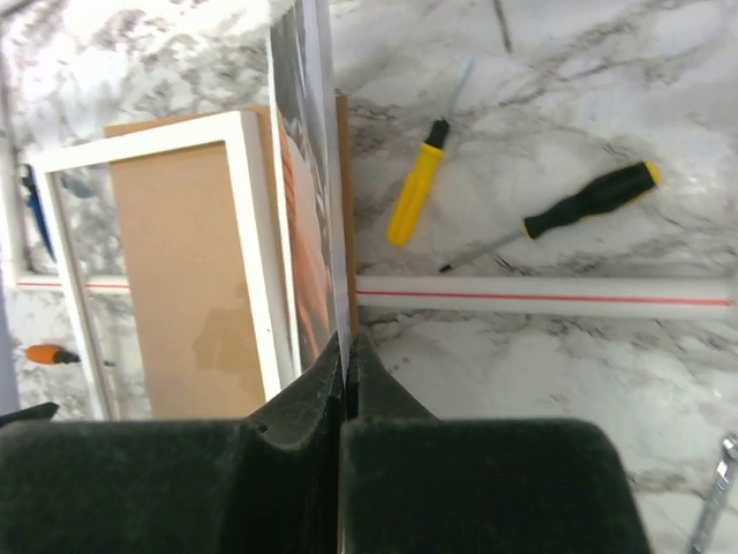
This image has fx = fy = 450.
Verify: the spot at pixel x=516, y=148 has smaller depth from the camera than the spot at pixel x=394, y=357.

Yes.

Say the depth of the spot at pixel x=396, y=195. No need to be exact.

Around 369 mm.

What is the depth value of the spot at pixel x=676, y=459? No need to be exact.

Around 296 mm.

I want to know how far the spot at pixel x=634, y=386 is from the camera. No need to be exact.

Around 302 mm.

Check whether the distance from the camera to the spot at pixel x=503, y=226 exceeds 100 mm.

Yes.

